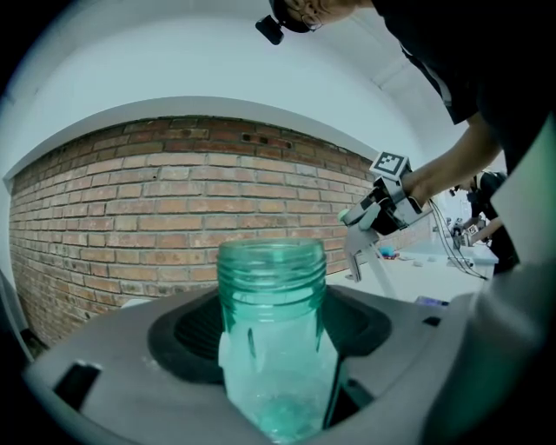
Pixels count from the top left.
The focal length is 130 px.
<question>Need to know the nearer one: the spot at <188, 226> or the spot at <294, 169>.</question>
<answer>spot at <188, 226></answer>
<question>Please tell me the depth of the spot at <379, 142> as seen from the camera. Use centimeters. Number only.</question>
<answer>64.1</answer>
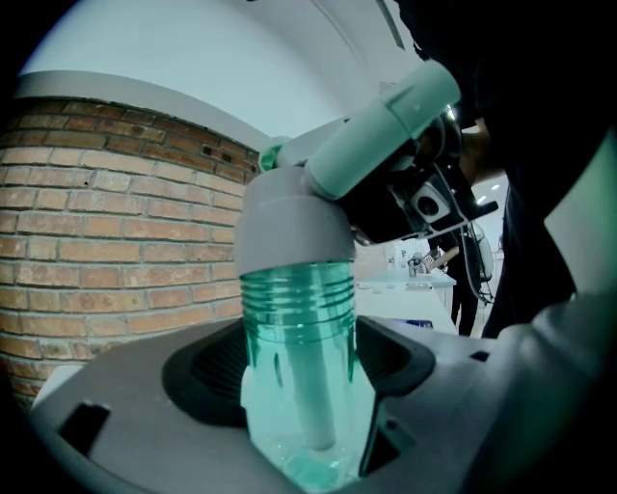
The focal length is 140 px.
<question>Need to know the nearer one: the spot at <209, 203> or the spot at <274, 307>.</question>
<answer>spot at <274, 307></answer>
<question>Please tell me the depth of the spot at <397, 195> as seen from the camera. Use centimeters. Number only.</question>
<answer>11.9</answer>
